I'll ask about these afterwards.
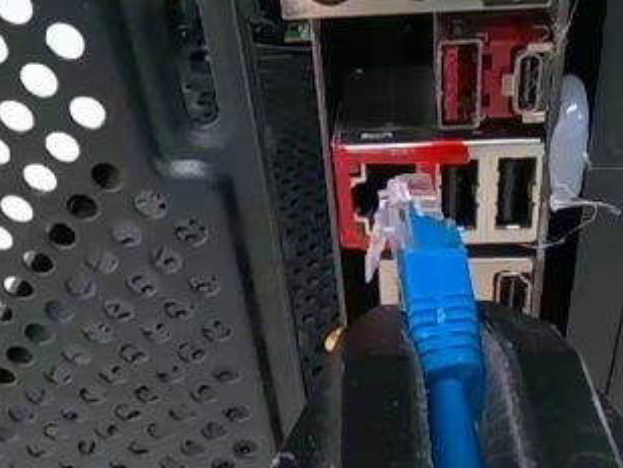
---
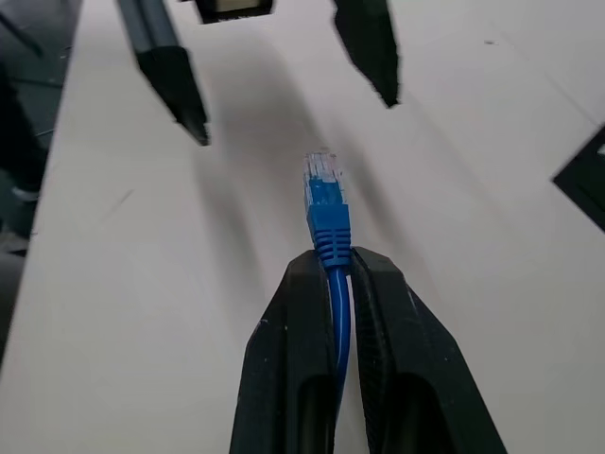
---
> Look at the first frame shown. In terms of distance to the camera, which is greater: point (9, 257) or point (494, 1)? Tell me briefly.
It would be point (9, 257).
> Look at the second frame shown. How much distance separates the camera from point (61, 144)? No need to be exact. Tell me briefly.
Maybe 23 centimetres.
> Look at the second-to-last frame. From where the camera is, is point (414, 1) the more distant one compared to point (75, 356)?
No
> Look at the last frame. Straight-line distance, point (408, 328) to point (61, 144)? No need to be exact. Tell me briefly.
My estimate is 24 centimetres.
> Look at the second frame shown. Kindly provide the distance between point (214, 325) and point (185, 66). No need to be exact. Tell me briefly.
About 11 centimetres.
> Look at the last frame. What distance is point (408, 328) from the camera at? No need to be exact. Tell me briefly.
Depth: 7 centimetres.
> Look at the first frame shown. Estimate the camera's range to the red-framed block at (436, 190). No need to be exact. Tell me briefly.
It's about 12 centimetres away.
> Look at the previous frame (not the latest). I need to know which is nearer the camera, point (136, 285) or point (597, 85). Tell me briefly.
Going with point (597, 85).
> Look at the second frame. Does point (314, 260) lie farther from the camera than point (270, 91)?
No
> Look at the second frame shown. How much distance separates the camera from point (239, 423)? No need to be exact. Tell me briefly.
Depth: 6 centimetres.
